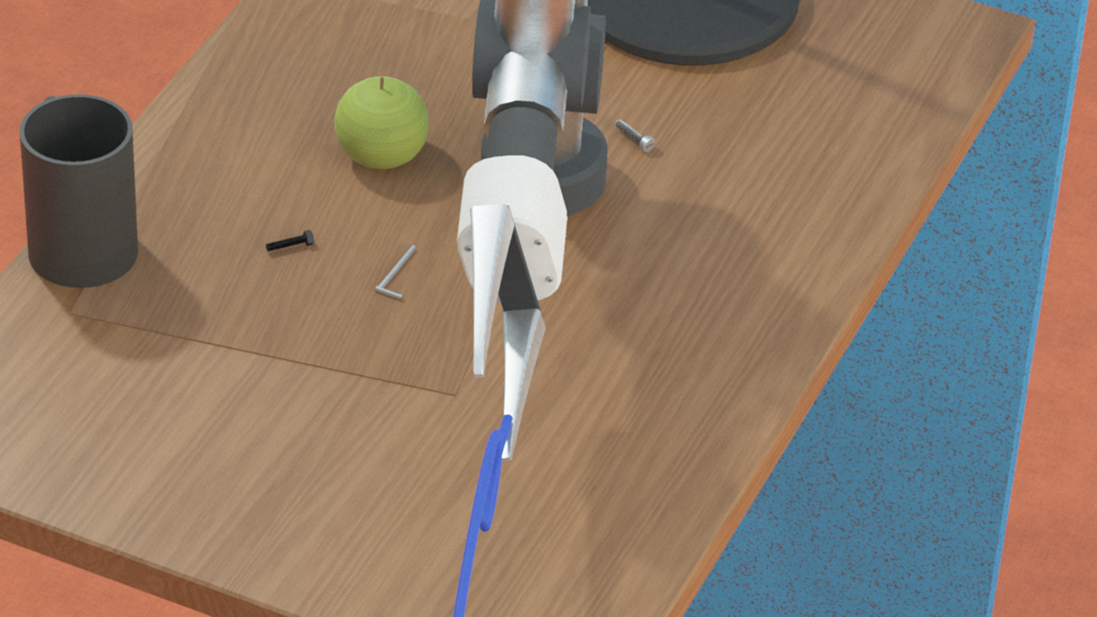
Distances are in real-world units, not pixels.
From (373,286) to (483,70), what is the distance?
176mm

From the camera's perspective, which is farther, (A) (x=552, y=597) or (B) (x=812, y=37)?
(B) (x=812, y=37)

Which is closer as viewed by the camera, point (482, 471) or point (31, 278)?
point (482, 471)

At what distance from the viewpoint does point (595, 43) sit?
2.599 m

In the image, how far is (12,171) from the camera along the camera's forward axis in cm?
406.0

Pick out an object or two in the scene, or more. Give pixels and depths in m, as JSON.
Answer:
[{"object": "bolt", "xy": [642, 141], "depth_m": 2.724}]

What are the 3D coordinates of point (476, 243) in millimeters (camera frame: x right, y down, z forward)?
(-44, -39, 2375)

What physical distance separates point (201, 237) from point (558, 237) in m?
0.312

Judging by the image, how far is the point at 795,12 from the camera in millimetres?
2840

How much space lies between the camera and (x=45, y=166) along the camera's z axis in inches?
99.91

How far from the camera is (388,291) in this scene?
260.5 centimetres

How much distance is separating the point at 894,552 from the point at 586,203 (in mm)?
822

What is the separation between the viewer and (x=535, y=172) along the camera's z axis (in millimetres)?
2439

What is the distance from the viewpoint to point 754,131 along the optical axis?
275.2 cm

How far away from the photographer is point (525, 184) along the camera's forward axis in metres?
2.429

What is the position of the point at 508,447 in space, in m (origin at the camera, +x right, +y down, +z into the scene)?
(-0.024, 0.084, 2.384)

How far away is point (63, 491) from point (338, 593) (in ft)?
0.638

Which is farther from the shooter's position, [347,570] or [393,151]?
[393,151]
